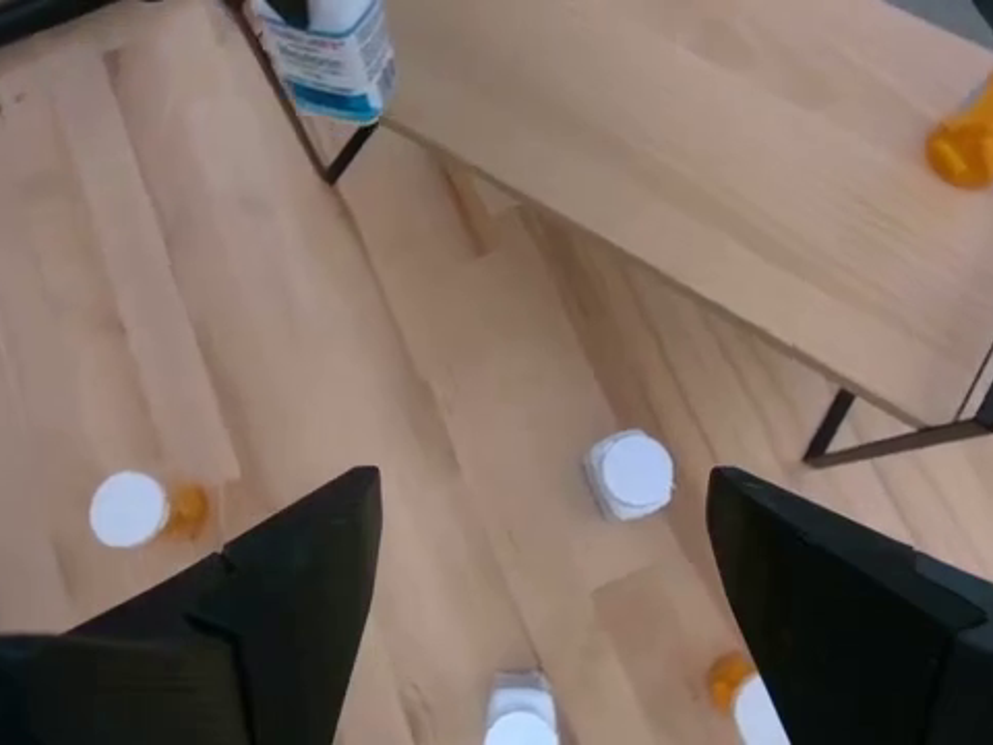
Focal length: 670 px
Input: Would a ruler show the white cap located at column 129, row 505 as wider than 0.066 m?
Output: no
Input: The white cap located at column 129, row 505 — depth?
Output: 0.391 m
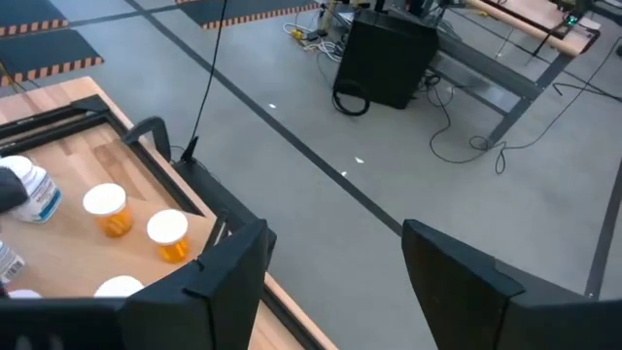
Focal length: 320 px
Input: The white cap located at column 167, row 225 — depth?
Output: 0.376 m
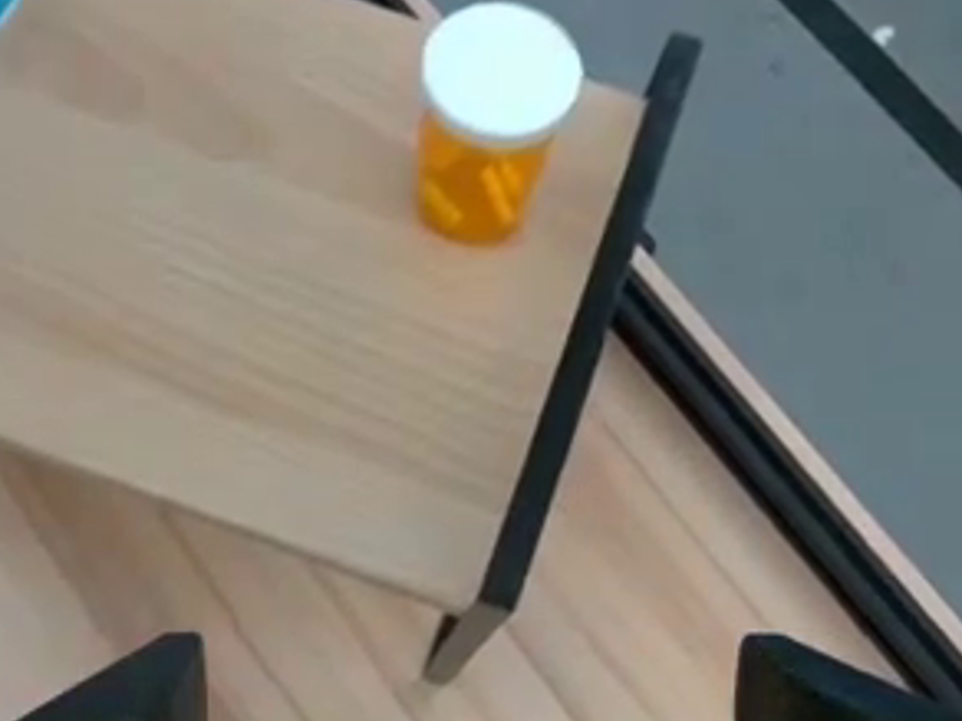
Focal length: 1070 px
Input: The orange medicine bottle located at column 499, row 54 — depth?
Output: 0.299 m
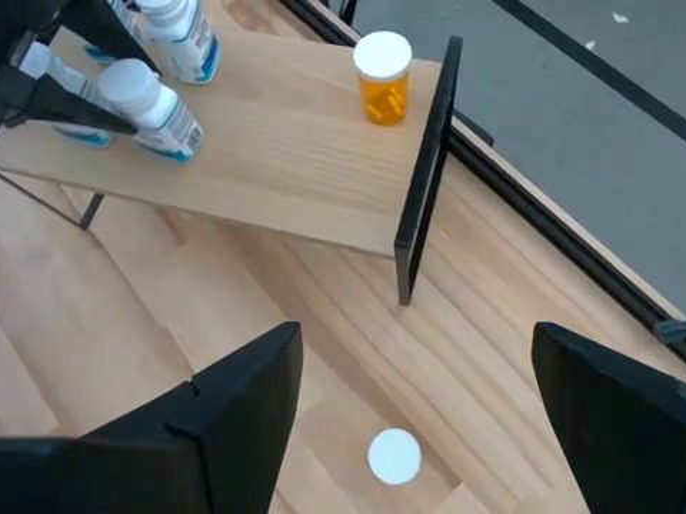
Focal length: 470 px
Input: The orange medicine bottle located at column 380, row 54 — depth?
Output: 0.353 m
